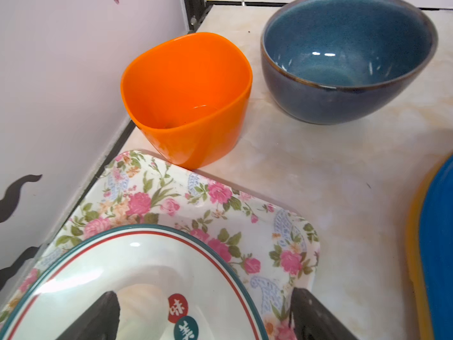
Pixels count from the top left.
How much higher or lower than the tool line is the orange plastic cup at column 185, row 84, as seen by the wrist camera?
Answer: It's 0.072 m up.
For alignment with the grey-blue bowl at column 344, row 52, would you move the gripper left or right?
Answer: Going by the photo, right.
From the fingertips, how far forward (along the gripper axis) is the floral tray at column 264, row 240?
Answer: Estimated 0.082 m.
Along the approach direction, how far must the gripper still advance to reach the orange plastic cup at column 185, row 84?
Answer: Approx. 0.203 m.
